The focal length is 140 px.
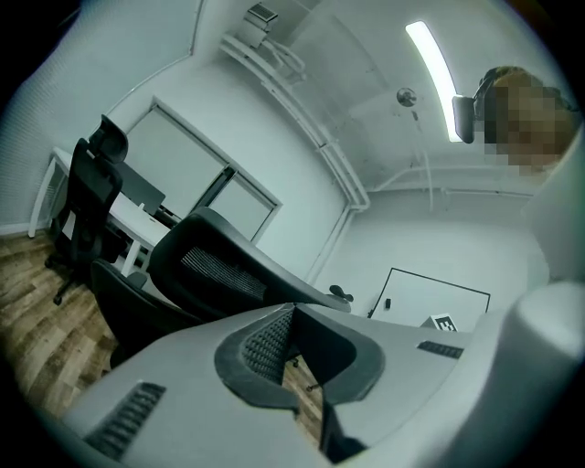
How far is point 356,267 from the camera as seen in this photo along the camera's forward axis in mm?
2013

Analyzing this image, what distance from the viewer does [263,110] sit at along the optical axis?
1.46 metres

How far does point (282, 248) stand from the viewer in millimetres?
1851

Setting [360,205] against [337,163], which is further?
[360,205]

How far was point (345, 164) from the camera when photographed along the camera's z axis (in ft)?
5.90

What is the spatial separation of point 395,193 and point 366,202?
0.74 meters

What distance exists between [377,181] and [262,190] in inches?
82.37

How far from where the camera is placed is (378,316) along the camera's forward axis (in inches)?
49.89

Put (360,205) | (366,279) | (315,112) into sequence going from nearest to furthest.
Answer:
(315,112), (366,279), (360,205)

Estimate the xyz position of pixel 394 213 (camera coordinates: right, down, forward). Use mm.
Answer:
(1759, -384, 2056)

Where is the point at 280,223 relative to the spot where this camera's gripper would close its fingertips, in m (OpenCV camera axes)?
(-0.162, -0.212, 1.677)

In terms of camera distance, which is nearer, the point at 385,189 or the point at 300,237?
the point at 300,237

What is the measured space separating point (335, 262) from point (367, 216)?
1.07m

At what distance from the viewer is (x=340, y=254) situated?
2.31m

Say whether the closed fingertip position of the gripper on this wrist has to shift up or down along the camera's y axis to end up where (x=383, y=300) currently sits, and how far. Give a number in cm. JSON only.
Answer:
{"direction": "down", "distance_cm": 68.9}

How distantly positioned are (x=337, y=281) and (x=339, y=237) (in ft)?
2.62

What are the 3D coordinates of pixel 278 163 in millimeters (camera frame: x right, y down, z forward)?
(-178, -946, 1679)

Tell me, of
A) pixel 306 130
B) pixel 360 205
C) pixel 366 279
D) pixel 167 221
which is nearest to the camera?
pixel 167 221

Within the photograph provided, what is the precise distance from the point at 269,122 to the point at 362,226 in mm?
2216

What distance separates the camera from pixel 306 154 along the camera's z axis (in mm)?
1909

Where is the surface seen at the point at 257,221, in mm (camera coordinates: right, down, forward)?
(-462, -187, 1808)

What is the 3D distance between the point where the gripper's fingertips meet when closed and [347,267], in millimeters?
2225

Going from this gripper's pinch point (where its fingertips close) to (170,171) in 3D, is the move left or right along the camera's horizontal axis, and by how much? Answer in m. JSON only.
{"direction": "left", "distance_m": 1.318}

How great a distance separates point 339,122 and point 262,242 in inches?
88.02

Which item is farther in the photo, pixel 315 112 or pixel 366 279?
pixel 366 279

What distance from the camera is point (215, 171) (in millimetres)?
1408

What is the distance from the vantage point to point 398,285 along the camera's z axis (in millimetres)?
1307
